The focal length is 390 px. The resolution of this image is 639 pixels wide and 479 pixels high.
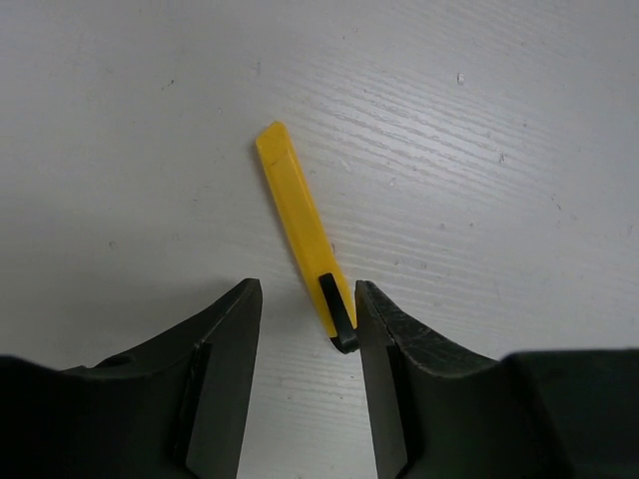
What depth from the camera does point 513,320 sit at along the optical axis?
19.1 centimetres

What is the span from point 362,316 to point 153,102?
0.115 meters

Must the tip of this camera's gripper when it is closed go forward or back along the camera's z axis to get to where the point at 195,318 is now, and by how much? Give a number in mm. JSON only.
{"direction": "back", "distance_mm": 47}

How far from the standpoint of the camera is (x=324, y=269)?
16.5 cm

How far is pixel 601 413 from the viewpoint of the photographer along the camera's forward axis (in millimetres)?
31

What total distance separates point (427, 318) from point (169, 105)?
0.474 ft

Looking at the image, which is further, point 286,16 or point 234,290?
point 286,16

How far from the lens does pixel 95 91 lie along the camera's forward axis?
147 millimetres

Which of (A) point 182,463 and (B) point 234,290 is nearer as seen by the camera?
(A) point 182,463

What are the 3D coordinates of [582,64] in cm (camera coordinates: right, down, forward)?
(12.2, -8.5, 18.2)

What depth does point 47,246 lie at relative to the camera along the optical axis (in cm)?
15.0

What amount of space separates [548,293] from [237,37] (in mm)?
185

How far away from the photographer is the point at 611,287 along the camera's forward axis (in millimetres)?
199

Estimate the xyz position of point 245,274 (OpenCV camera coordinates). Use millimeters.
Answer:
(-33, 13, 165)

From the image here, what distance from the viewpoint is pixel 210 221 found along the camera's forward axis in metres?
0.160

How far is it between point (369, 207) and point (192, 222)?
0.075 m

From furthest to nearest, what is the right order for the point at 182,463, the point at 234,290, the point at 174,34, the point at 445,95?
the point at 445,95 > the point at 174,34 > the point at 234,290 > the point at 182,463

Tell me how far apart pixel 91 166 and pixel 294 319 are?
10.2 centimetres

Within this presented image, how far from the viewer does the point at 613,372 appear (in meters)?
0.033

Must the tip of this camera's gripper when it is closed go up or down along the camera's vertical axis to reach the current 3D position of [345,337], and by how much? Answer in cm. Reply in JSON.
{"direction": "down", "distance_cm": 2.4}

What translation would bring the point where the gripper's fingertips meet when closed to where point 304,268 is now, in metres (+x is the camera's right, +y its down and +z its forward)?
(-0.002, -0.006, 0.015)

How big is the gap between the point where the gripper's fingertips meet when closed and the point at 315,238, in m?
0.023

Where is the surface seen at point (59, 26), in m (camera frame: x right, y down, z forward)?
(-0.097, -0.081, 0.143)

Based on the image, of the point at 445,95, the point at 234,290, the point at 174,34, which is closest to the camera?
the point at 234,290

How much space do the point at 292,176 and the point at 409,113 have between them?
0.197ft

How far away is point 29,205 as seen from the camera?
14.8cm
